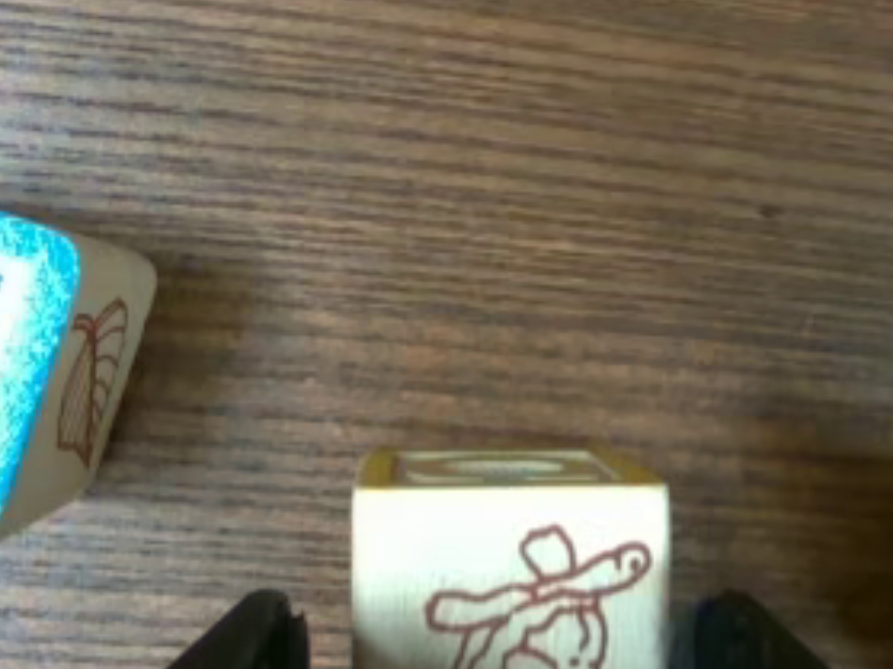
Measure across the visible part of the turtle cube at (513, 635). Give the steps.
True size ≈ 2.8 cm
Edge pixels: (353, 635), (667, 635)
Apparent size = 667 - 353 = 314 px
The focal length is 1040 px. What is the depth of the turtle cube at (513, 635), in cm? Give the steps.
Distance = focal length * true size / apparent size = 1040 * 2.8 / 314 = 9.3 cm
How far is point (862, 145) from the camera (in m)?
0.127
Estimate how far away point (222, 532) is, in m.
0.117
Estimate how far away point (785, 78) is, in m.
0.126
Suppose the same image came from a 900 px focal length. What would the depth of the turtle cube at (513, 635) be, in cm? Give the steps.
Distance = focal length * true size / apparent size = 900 * 2.8 / 314 = 8.0 cm
